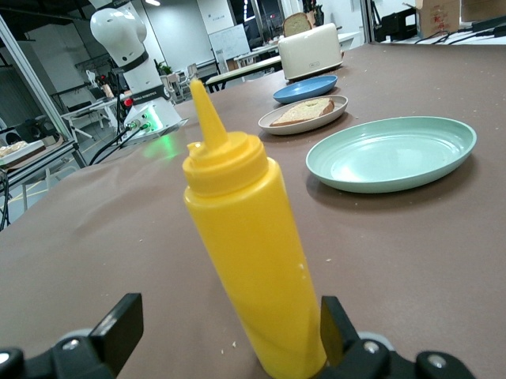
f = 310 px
In this image, the mint green plate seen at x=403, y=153 sits on the gripper's right.
The end effector reaches the yellow squeeze bottle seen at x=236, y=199 with its fingertips after moving 0.3 centimetres to the right, 6.0 centimetres up and 3.3 centimetres back.
The axial distance from the jaws to the mint green plate is 24.3 centimetres.
To line up on the mint green plate, the camera view shows the gripper should go up.
